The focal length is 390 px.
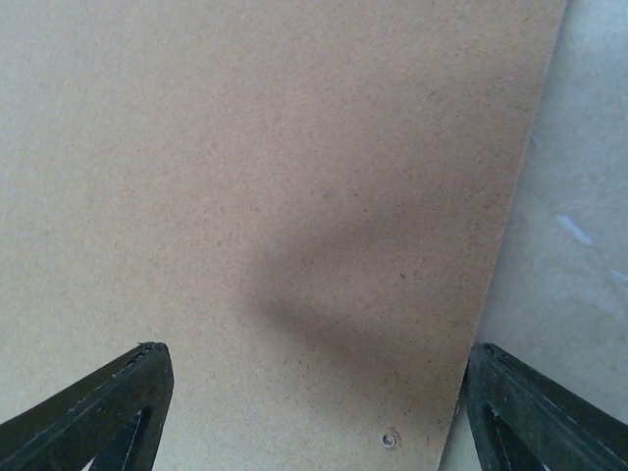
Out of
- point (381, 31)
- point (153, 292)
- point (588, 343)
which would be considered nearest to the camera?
point (588, 343)

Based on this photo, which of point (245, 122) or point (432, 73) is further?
point (245, 122)

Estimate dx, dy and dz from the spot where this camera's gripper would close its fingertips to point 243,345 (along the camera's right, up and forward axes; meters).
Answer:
(-0.022, -0.001, 0.021)

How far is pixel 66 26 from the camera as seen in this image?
0.534 ft

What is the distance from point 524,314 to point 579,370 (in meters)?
0.02

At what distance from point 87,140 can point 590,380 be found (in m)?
0.18

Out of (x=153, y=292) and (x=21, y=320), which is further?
(x=21, y=320)

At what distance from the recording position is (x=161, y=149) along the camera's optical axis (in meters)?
0.14

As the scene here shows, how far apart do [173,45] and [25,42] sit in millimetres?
83

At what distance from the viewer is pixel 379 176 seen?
10.5 cm

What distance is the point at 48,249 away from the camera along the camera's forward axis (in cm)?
15.3

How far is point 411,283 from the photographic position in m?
0.10

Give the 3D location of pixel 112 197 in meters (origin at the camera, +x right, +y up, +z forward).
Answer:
(-0.075, 0.013, 0.142)

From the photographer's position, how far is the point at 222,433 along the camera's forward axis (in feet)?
0.38

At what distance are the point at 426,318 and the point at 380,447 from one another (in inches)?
1.42

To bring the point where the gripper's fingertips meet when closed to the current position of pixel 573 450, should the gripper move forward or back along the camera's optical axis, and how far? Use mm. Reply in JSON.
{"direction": "back", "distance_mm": 40}

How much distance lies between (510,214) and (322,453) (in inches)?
3.17

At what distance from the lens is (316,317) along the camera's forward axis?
0.356ft

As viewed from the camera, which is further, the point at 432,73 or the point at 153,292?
the point at 153,292

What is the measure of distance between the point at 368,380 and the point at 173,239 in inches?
3.05

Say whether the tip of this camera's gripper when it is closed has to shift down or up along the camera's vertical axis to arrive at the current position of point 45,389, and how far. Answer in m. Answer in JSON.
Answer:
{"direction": "down", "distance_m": 0.028}

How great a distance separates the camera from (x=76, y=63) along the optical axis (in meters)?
0.16

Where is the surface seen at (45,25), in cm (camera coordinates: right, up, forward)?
(-11.8, 9.1, 16.7)

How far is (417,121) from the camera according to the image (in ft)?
0.33

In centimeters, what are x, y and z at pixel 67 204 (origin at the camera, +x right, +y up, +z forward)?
(-9.8, 1.1, 15.1)

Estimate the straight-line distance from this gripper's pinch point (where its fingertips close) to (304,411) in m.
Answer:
0.02

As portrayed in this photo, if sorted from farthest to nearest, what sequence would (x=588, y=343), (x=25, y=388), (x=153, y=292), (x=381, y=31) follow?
(x=25, y=388) → (x=153, y=292) → (x=381, y=31) → (x=588, y=343)
